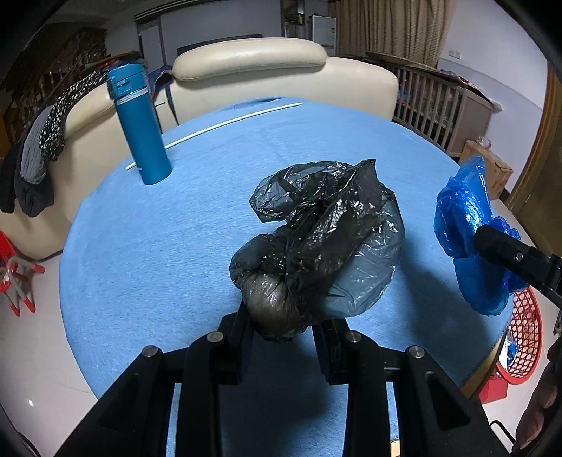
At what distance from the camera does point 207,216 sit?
266 mm

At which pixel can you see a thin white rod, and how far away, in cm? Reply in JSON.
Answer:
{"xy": [232, 121], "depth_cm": 50.3}

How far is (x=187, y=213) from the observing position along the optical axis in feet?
0.896

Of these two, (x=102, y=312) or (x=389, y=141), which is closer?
(x=102, y=312)

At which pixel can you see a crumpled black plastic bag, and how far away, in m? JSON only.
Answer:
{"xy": [316, 243], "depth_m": 0.080}

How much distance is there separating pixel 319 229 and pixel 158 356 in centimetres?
7.8

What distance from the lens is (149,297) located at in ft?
0.628

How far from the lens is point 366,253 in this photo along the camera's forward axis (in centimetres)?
8.1

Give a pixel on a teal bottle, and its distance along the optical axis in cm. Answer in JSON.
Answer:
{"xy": [139, 123], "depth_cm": 25.1}

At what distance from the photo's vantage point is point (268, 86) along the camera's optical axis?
59.0cm

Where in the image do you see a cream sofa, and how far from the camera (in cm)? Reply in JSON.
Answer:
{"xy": [281, 77], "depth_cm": 57.4}

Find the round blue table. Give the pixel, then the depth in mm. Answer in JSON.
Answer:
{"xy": [148, 246], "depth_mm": 237}

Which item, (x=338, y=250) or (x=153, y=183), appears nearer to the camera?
(x=338, y=250)

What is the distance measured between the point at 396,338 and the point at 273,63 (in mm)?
751

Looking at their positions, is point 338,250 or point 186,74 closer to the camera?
point 338,250

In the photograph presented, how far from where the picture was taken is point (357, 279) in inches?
3.15

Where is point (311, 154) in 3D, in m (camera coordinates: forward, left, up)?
(0.362, -0.056, 0.156)

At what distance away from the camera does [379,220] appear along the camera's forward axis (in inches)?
3.28

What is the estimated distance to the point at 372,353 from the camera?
0.065 metres

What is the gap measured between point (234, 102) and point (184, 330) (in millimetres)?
707

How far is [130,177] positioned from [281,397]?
46.5 cm

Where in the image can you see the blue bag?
(467, 225)

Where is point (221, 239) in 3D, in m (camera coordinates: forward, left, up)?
(0.240, 0.067, 0.002)
